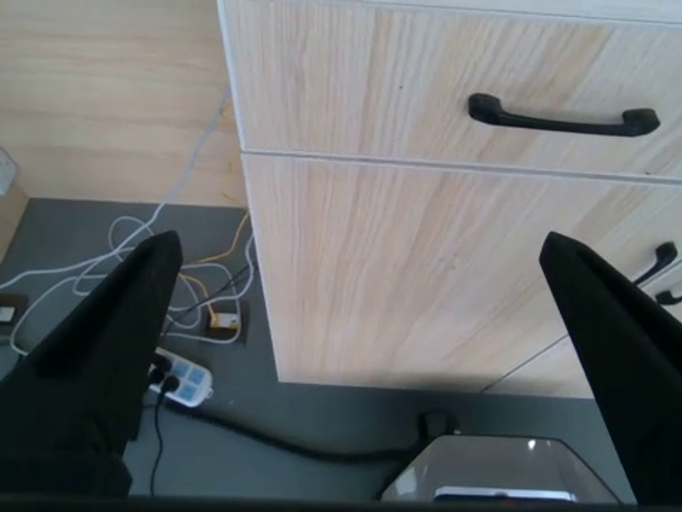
the spot at pixel 344,44 camera range:
254 mm.
range to the spot at pixel 677,115:
298 mm.
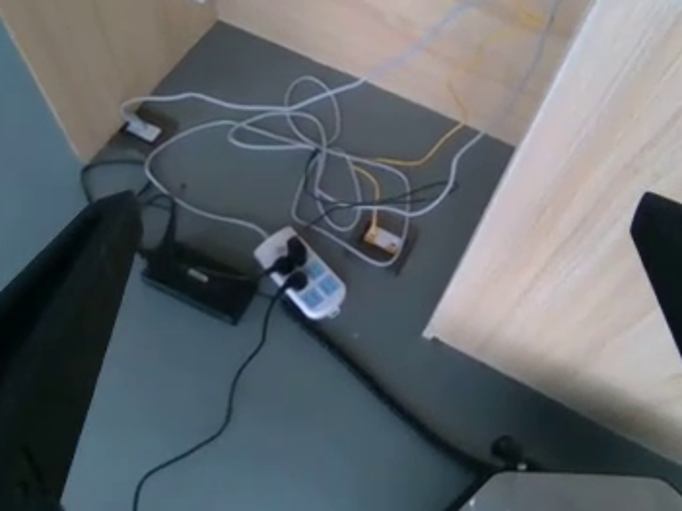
the spot at pixel 309,492 camera range:
870 mm.
range to the spot at pixel 385,179:
1073 mm.
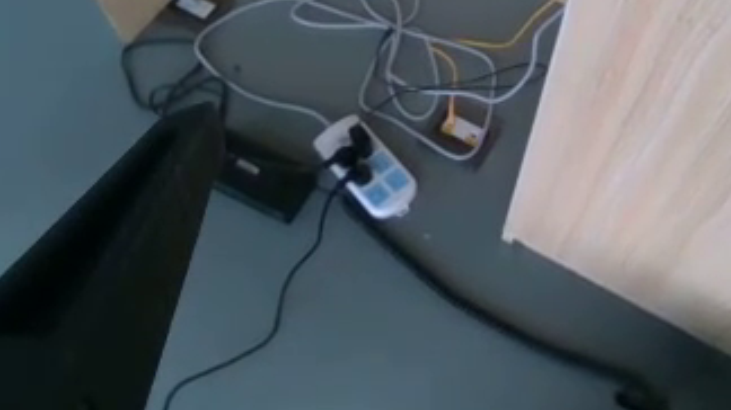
the spot at pixel 725,244 camera range:
700 mm.
range to the spot at pixel 400,64:
1081 mm.
